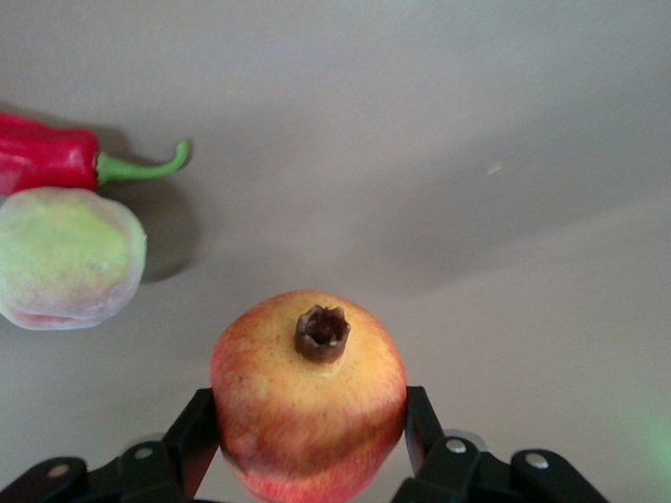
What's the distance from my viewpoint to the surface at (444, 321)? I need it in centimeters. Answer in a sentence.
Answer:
The depth of the surface at (444, 321) is 30.6 centimeters.
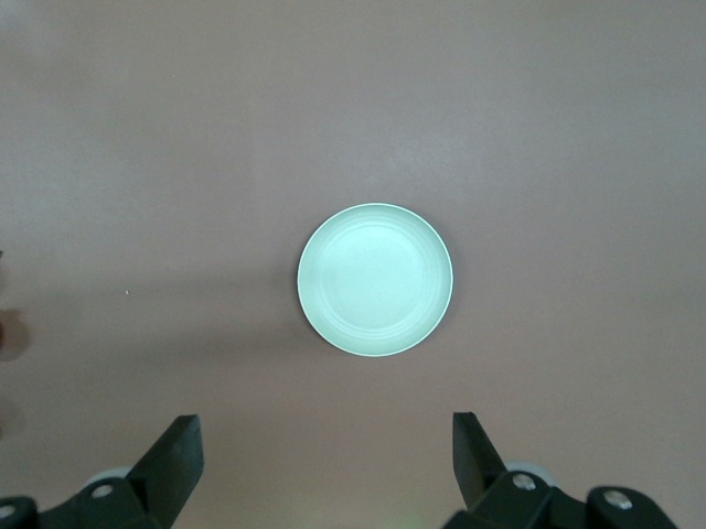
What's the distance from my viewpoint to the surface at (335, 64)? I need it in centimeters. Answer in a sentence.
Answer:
The depth of the surface at (335, 64) is 59.5 centimeters.
